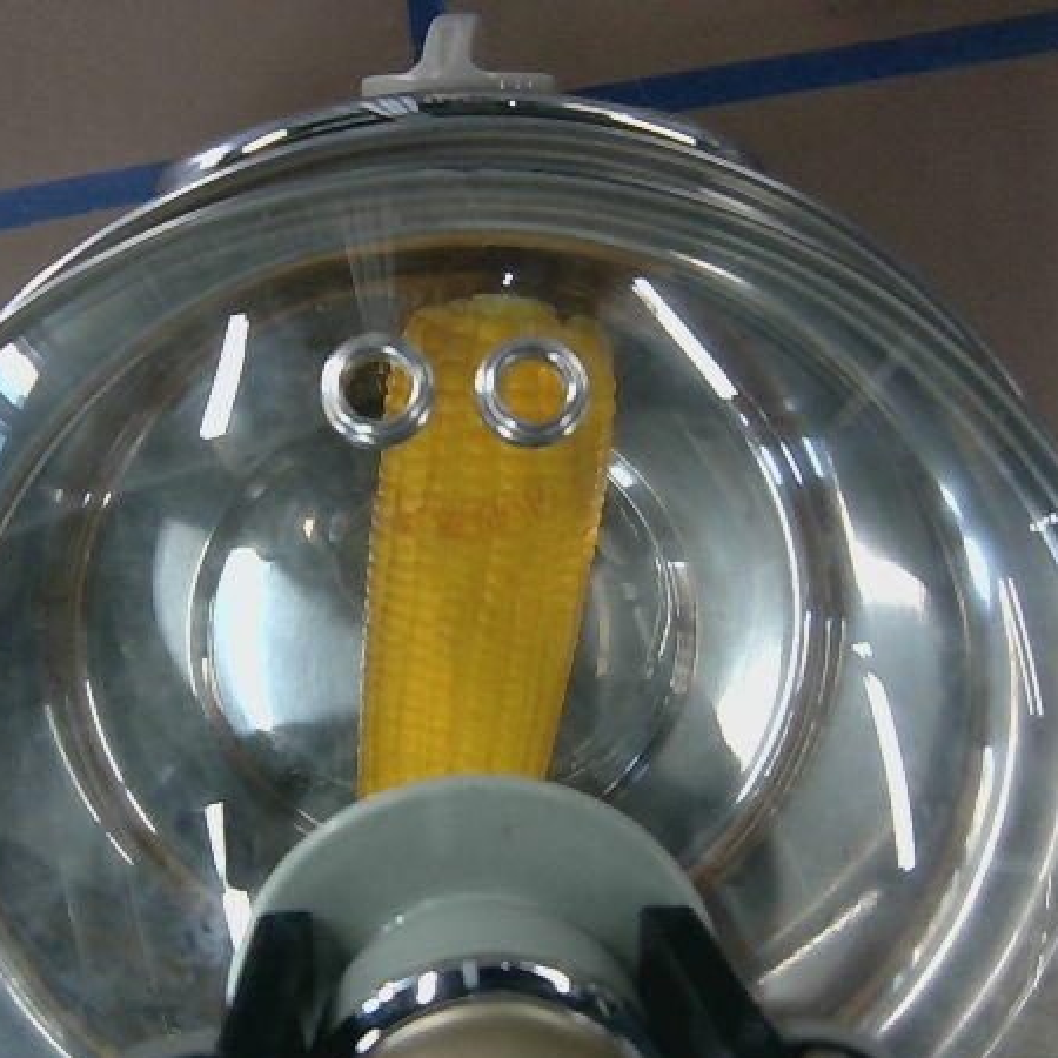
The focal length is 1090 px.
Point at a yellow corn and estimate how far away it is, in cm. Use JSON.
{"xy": [485, 523], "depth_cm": 22.6}
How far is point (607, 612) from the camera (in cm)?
29.1
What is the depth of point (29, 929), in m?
0.235
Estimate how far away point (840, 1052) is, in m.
0.111
